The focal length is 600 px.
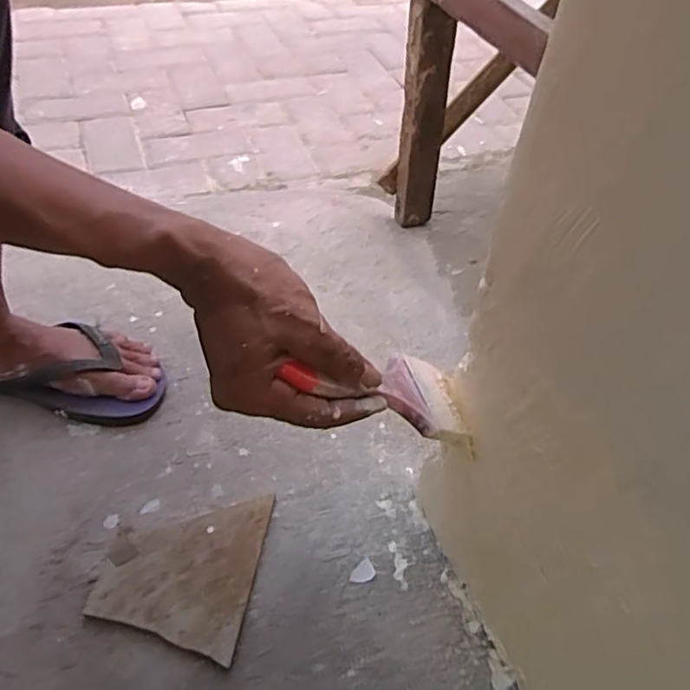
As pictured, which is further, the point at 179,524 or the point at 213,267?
the point at 179,524

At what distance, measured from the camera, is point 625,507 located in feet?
0.94

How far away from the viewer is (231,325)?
1.056 ft

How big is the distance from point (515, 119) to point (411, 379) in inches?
44.09

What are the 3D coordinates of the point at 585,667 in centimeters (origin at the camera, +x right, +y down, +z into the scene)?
(14.3, 19.2, 35.6)

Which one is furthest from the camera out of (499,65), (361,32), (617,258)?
(361,32)

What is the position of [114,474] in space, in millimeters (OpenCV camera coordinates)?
(-226, 127, 586)

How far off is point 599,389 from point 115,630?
1.369ft

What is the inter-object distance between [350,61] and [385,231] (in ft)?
2.30

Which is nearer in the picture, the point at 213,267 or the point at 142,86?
the point at 213,267

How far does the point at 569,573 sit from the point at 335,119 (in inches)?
44.79

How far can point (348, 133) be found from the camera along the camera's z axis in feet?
4.14

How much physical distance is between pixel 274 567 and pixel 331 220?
59.5cm

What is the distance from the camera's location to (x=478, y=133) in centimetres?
126.7

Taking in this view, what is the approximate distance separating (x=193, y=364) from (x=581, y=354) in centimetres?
49.4

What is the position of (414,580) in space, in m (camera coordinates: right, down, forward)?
(0.060, 0.204, 0.518)

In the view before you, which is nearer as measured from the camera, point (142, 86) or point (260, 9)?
point (142, 86)

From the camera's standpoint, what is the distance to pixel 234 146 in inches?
46.07

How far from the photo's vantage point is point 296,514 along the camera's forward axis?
1.831 feet

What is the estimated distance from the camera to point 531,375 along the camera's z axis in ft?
1.10

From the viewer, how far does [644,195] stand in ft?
0.79

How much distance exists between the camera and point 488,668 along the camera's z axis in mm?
467

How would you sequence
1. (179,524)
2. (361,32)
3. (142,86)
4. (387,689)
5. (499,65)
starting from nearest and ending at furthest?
(387,689) → (179,524) → (499,65) → (142,86) → (361,32)
